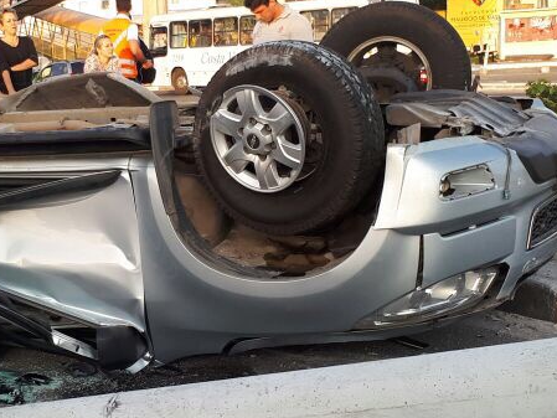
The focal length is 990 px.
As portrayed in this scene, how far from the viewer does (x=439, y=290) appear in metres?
3.56

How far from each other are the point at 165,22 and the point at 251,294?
69.8 feet

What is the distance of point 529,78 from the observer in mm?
31004

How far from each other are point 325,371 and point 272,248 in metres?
1.72

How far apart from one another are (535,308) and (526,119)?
3.03ft

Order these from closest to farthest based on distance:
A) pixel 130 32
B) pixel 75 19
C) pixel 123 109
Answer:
pixel 123 109 → pixel 130 32 → pixel 75 19

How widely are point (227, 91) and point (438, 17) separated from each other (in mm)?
1782

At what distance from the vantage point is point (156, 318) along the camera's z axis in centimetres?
361

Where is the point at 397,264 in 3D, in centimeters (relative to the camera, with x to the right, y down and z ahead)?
(39, 19, 342)

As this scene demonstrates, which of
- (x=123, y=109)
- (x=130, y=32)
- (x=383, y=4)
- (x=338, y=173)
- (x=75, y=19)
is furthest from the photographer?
(x=75, y=19)

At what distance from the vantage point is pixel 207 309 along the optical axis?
359 centimetres

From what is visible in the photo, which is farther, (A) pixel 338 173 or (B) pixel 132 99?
(B) pixel 132 99

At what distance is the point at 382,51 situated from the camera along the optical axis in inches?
204

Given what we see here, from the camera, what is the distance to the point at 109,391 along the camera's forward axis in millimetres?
3646

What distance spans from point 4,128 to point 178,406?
207 centimetres

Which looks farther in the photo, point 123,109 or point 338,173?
point 123,109

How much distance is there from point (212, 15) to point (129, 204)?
20.1 m

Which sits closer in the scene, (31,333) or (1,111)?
(31,333)

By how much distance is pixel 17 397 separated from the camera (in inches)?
137

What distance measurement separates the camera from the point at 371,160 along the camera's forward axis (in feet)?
11.3

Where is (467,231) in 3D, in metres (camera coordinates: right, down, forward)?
(0.63, 0.08, 3.54)

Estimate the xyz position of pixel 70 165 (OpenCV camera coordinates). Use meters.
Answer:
(-0.78, -0.17, 3.70)

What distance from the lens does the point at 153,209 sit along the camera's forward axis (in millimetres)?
3573
